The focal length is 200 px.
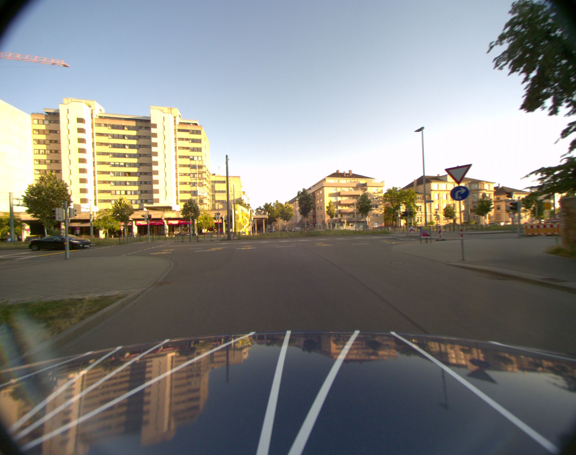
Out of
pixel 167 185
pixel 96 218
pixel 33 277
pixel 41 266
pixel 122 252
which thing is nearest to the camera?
pixel 33 277

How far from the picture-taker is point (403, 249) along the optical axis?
1265 centimetres

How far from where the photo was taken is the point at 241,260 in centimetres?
1045

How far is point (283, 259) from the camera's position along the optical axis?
33.3ft

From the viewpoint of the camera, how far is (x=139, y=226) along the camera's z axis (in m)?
55.6

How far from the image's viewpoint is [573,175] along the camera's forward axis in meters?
7.22

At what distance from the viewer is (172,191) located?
6036 centimetres

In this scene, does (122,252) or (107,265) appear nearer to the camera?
(107,265)

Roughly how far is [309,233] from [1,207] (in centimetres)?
7410

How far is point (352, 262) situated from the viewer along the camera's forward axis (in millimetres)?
8946

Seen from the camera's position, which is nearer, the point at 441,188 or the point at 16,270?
the point at 16,270

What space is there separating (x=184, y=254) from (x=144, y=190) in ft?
202

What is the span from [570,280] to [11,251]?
114 ft

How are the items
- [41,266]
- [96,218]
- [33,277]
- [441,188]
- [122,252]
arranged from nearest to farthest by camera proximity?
[33,277] < [41,266] < [122,252] < [96,218] < [441,188]

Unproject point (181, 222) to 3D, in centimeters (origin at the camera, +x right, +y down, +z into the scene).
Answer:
(-2798, -185, 5253)

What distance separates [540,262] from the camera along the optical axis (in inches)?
289

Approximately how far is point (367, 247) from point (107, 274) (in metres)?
14.0

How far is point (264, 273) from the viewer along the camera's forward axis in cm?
745

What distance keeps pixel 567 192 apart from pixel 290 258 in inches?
416

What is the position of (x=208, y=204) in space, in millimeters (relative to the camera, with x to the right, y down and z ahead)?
(-26875, -8380, 67192)

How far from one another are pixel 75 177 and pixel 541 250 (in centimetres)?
8573

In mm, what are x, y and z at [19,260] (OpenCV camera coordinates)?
(-17474, 1968, 13090)

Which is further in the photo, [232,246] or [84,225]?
[84,225]
